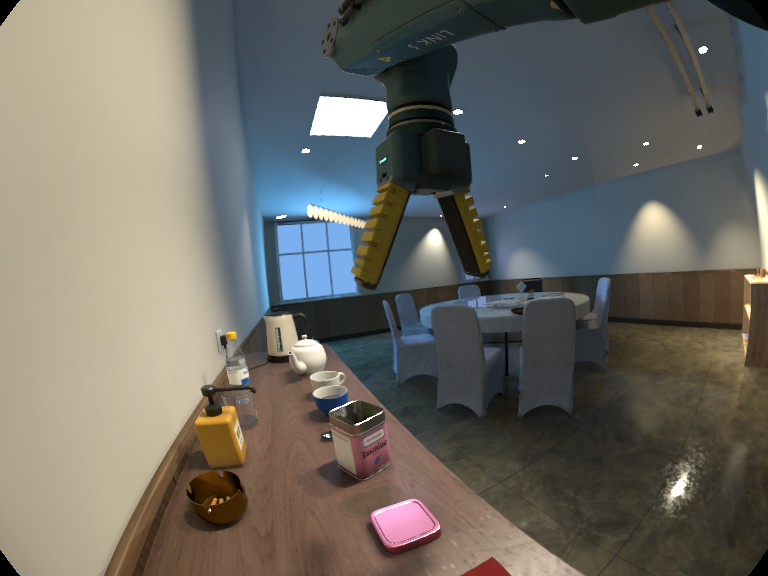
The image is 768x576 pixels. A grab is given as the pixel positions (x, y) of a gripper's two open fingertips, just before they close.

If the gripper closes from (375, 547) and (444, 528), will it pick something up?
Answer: Yes

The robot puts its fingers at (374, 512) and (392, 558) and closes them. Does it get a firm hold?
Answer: Yes

